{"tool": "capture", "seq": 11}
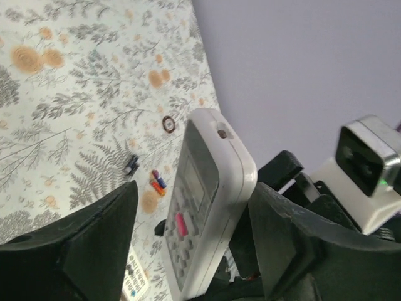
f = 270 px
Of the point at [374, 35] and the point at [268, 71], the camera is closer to the point at [374, 35].
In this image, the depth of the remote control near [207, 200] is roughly 12.9 cm.
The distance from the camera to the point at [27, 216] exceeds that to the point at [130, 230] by 22.4 cm.
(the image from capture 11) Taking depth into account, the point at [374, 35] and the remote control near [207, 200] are 65.8 cm apart.
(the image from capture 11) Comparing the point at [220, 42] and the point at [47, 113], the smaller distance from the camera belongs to the point at [47, 113].
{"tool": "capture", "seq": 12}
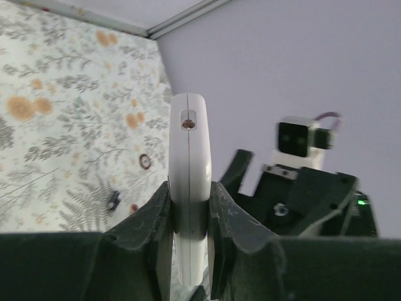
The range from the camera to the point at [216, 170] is 89.3 cm.
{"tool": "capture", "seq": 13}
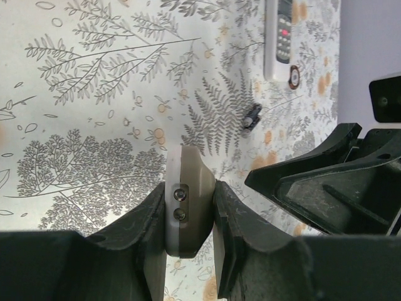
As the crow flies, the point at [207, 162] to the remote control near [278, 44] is 20.0 cm.
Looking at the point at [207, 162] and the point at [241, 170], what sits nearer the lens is the point at [207, 162].
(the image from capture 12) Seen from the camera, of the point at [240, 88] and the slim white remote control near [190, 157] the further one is the point at [240, 88].
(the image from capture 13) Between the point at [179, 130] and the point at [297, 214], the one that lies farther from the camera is the point at [179, 130].
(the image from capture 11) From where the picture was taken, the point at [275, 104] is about 74.9 cm away.
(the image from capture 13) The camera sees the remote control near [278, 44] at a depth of 37.6 cm.
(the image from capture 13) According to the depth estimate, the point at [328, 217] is 17.9 cm from the camera.
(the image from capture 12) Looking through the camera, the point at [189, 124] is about 12.1 cm away.
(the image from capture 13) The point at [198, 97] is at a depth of 29.3 cm.
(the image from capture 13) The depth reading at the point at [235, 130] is 35.0 cm.
